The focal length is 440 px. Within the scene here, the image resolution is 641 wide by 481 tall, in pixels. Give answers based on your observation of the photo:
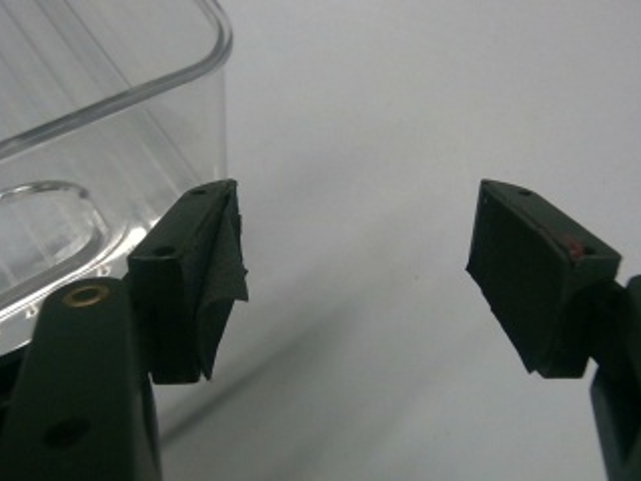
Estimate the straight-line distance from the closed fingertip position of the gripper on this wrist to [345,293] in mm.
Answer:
46

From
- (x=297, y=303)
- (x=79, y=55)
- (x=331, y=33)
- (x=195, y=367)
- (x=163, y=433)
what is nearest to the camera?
(x=195, y=367)

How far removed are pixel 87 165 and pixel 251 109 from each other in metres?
0.06

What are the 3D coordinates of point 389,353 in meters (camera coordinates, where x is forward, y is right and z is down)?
(0.142, 0.023, 0.037)

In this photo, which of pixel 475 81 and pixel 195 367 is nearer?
pixel 195 367

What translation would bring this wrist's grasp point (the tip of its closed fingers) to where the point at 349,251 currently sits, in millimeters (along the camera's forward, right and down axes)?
(46, 1, 8)

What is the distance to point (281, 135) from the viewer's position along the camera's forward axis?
16.6cm

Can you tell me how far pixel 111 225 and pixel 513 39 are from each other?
7.85 inches

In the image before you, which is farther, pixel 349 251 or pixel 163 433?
pixel 349 251

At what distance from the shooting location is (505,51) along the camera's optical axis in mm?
205

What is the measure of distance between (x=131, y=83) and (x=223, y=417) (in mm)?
124

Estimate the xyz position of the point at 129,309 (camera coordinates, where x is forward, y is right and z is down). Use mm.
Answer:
(72, -31, 11)

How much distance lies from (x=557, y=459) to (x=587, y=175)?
117 millimetres

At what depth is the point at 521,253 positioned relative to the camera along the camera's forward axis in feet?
0.29

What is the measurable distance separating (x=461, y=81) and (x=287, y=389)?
5.94 inches

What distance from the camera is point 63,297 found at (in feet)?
0.24

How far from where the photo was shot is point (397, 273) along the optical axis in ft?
0.50

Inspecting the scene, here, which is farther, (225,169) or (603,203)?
(603,203)

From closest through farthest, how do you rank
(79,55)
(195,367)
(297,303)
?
(195,367)
(297,303)
(79,55)

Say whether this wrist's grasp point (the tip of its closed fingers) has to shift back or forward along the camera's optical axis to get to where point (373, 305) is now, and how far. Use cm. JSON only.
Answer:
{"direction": "forward", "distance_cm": 4.0}

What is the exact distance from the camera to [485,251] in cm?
10.3

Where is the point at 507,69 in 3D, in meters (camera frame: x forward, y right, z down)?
(0.201, 0.088, -0.081)

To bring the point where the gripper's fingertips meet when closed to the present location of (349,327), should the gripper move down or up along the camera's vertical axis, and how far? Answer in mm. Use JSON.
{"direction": "down", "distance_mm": 33}

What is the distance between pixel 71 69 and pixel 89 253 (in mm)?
74

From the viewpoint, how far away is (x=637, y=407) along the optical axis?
0.208ft

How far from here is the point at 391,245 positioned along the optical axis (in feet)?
0.51

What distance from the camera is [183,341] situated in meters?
0.08
